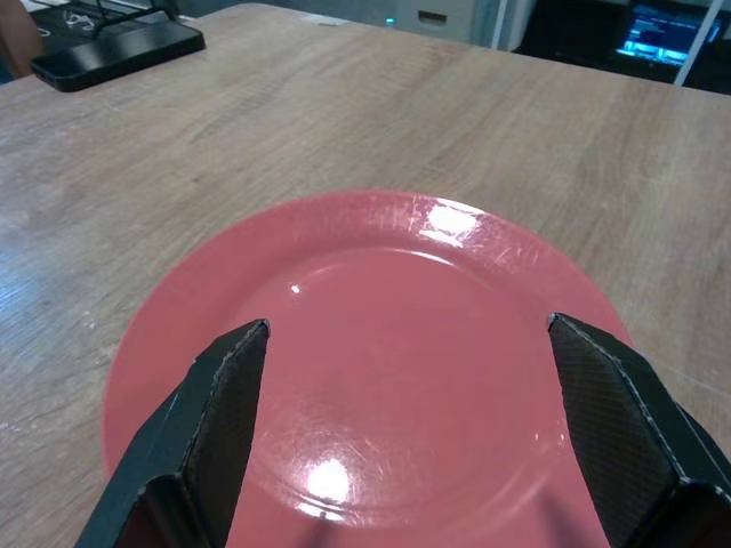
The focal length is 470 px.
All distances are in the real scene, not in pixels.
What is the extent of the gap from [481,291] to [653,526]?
171 mm

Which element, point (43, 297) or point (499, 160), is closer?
point (43, 297)

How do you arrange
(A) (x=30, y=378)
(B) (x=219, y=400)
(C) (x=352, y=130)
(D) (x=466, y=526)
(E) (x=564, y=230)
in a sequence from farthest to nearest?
(C) (x=352, y=130), (E) (x=564, y=230), (A) (x=30, y=378), (D) (x=466, y=526), (B) (x=219, y=400)

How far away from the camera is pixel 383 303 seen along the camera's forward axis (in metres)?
0.23

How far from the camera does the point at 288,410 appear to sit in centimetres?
18.6

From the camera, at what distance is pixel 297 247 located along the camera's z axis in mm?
247

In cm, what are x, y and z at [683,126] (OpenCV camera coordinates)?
(25.9, -12.0, 37.9)

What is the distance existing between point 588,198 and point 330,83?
267 millimetres

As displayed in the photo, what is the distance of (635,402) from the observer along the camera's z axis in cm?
7.5

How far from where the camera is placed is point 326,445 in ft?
0.58

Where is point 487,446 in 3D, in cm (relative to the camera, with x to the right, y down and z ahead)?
(4.5, 6.7, 17.7)

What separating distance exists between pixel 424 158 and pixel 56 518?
28.8cm

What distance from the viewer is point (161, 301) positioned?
0.22 m

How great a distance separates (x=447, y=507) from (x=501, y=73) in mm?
429

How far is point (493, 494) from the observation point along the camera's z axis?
163mm

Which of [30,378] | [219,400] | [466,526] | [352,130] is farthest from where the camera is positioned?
[352,130]

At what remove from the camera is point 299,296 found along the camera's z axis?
228mm

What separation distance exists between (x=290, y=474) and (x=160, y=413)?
10.8cm

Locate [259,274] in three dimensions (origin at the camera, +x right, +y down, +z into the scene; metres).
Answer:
(-0.054, 0.001, 0.233)

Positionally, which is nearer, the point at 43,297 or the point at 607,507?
the point at 607,507

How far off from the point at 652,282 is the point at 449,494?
0.16 m

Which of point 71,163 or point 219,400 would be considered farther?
point 71,163

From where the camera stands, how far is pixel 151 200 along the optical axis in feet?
0.99
